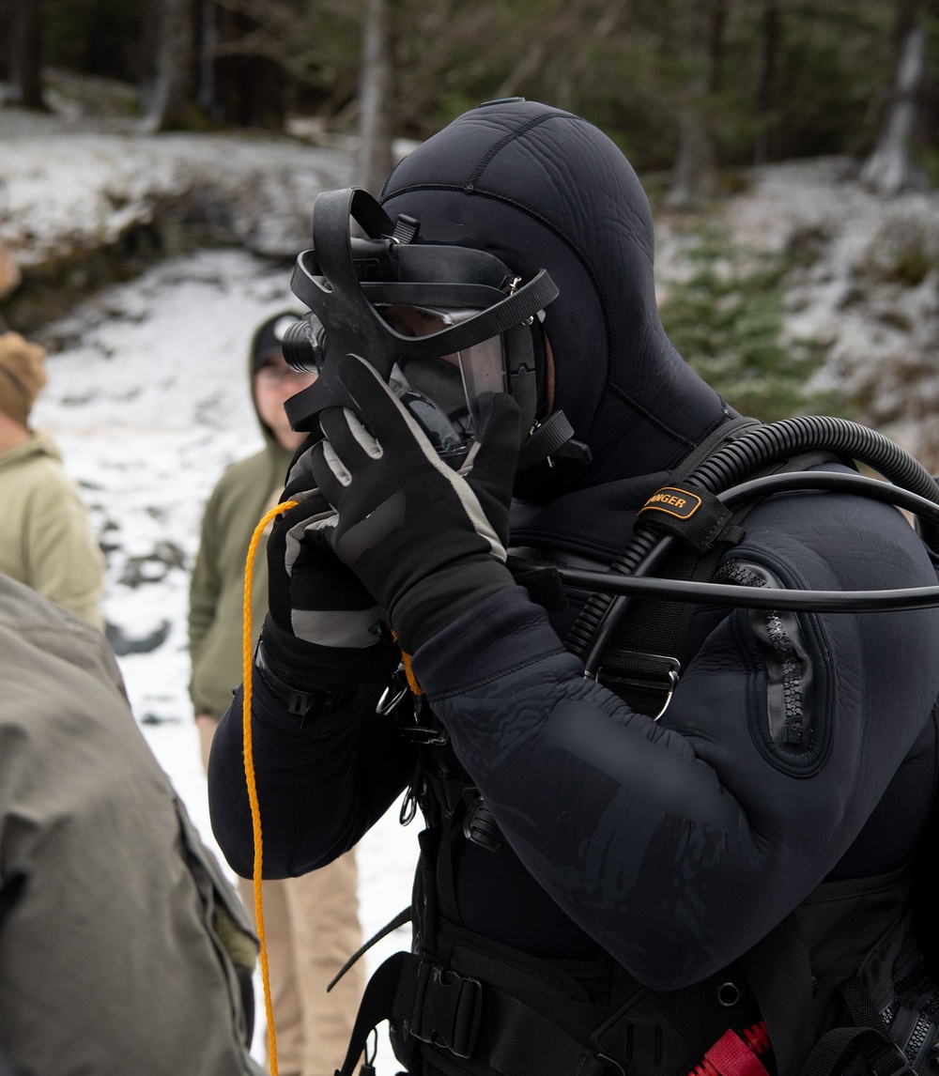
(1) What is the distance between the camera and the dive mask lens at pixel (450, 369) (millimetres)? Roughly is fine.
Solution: 1140 millimetres
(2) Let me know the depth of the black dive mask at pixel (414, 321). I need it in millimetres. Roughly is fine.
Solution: 1164 millimetres
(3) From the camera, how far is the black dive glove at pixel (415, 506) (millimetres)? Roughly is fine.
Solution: 1061 millimetres
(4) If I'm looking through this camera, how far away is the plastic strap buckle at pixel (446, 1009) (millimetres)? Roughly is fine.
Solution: 1183 millimetres
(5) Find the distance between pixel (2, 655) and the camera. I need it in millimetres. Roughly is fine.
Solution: 882 millimetres
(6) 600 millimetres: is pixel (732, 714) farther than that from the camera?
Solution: Yes
